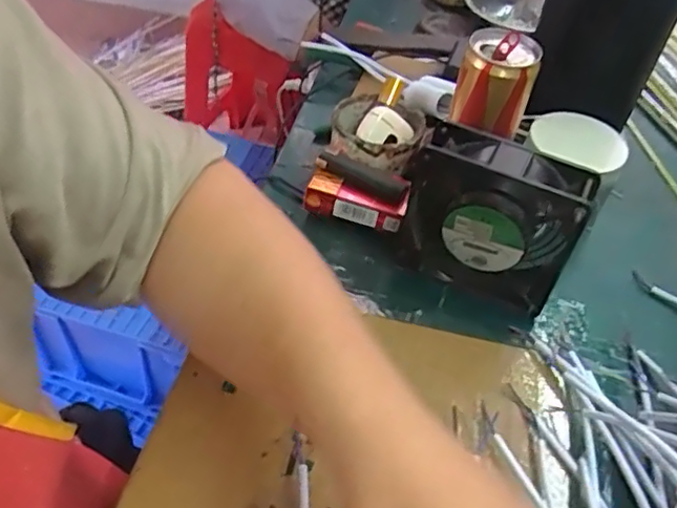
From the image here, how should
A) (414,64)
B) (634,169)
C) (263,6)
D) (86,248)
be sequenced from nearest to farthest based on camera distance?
(86,248), (634,169), (414,64), (263,6)

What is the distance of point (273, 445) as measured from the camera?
0.39m

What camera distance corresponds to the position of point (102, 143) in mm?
307

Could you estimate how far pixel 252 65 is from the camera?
1350mm

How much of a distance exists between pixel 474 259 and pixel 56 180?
0.29 meters

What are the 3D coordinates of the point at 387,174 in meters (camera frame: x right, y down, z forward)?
(0.042, -0.067, 0.529)

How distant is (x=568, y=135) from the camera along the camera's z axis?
0.54 metres

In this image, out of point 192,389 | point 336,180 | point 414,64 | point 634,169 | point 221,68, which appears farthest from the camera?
point 221,68

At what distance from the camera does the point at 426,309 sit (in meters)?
0.51

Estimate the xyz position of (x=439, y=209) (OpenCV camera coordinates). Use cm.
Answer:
(7.7, -3.4, 47.7)

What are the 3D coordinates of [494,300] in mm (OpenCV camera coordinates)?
(121, 36, 480)

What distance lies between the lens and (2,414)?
10.33 inches

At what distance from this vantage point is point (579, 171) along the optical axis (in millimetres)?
414

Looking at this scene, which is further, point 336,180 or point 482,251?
point 336,180

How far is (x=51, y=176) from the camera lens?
28.7 cm

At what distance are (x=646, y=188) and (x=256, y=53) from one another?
2.938ft

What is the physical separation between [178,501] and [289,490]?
64 millimetres

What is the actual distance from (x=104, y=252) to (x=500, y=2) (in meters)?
0.64

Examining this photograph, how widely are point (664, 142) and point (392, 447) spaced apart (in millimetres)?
557

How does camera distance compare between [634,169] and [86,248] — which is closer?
[86,248]

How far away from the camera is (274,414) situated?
40.2 centimetres

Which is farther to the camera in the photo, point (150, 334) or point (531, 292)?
point (150, 334)

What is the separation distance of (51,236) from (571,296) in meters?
0.39
